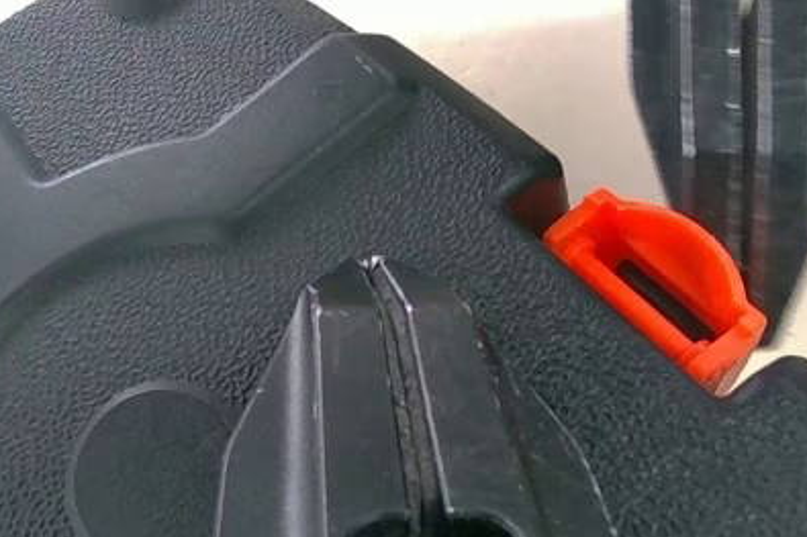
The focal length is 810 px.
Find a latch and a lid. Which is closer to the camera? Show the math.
Latch: pixel (652, 276), depth: about 11.3 cm
Lid: pixel (64, 221), depth: about 13.3 cm
Compare the depths: 11.3 < 13.3
Answer: latch
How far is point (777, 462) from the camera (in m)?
0.090
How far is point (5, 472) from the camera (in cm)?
11.6
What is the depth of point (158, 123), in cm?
14.4
